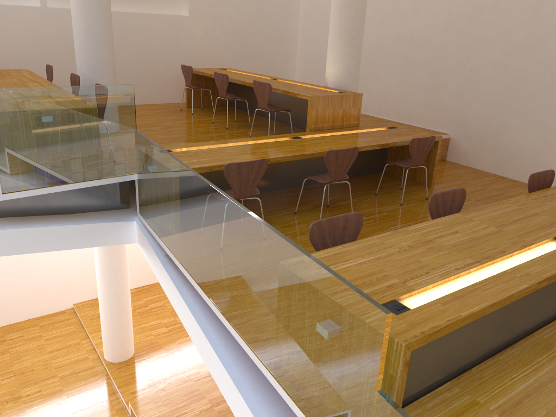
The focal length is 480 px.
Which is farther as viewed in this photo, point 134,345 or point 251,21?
point 251,21

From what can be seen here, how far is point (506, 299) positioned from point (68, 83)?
269 inches

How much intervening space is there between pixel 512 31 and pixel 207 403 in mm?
5877

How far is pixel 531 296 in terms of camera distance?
7.46 ft

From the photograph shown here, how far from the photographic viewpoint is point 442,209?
3179 mm

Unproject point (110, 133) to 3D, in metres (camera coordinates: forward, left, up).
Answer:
(4.01, 1.39, 0.62)

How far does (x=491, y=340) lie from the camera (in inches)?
85.5

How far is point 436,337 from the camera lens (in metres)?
1.85

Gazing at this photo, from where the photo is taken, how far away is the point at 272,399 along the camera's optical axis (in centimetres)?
269

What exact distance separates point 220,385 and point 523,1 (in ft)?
17.9

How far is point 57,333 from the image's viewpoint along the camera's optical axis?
24.7 feet

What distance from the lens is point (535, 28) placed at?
557 cm

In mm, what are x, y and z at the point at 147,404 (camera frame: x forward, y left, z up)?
(5948, 1606, -2425)

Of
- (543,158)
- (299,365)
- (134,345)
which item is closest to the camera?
(299,365)

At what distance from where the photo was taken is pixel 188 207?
10.5ft

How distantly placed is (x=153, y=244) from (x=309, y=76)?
5.92 metres

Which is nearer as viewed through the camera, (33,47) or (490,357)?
(490,357)

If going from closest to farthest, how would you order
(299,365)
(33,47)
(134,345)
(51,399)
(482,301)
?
(482,301) < (299,365) < (51,399) < (33,47) < (134,345)

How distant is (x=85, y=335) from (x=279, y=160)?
5.13 meters

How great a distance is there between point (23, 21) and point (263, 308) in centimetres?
612

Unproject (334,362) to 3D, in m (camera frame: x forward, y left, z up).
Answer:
(1.92, -0.23, -0.62)

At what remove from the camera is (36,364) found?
6865 mm

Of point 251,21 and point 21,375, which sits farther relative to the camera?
point 251,21
